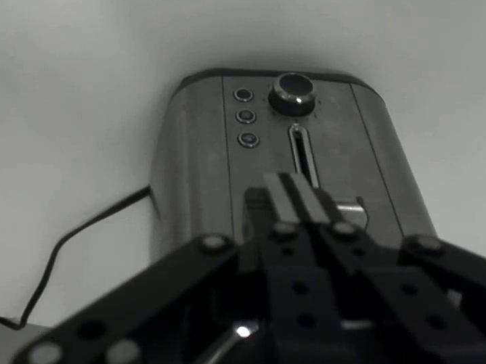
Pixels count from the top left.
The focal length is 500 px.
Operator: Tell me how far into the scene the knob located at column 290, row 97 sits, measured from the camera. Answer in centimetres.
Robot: Its depth is about 28.5 cm.
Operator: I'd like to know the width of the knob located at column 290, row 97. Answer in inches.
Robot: Around 1.0 in, I'd say.
